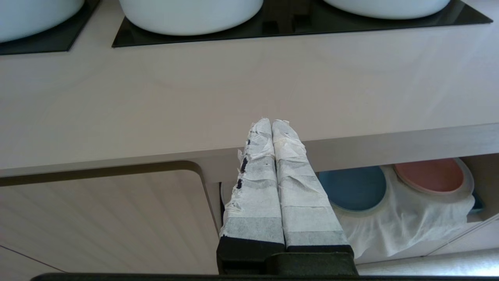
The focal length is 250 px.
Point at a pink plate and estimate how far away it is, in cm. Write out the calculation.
Position in the image: (429, 176)
Opposite edges: (402, 179), (463, 173)
Size in the image = √((463 − 402)² + (179 − 173)²) = 61 px
Real size ≈ 19.6 cm
Depth = focal length × real size ÷ size in the image = 250 × 19.6 ÷ 61 = 80.3 cm
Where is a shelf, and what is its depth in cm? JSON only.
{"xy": [481, 176], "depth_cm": 78.6}
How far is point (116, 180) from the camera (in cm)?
36.9
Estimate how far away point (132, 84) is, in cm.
43.3
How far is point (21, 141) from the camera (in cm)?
35.9
